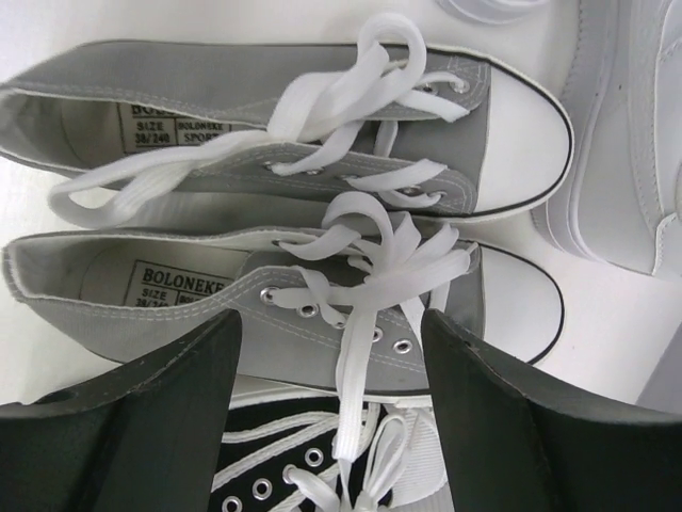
greater camera distance (the spot at pixel x=5, y=177, the spot at pixel x=367, y=245): spot at pixel x=5, y=177
measured depth of the spot at pixel x=664, y=404 (mm): 323
depth order the spot at pixel x=503, y=478 vs the spot at pixel x=278, y=451 - farther: spot at pixel x=278, y=451
the spot at pixel x=331, y=460 distance from lens (mm): 211
depth reading for the spot at pixel x=416, y=336 (mm): 189
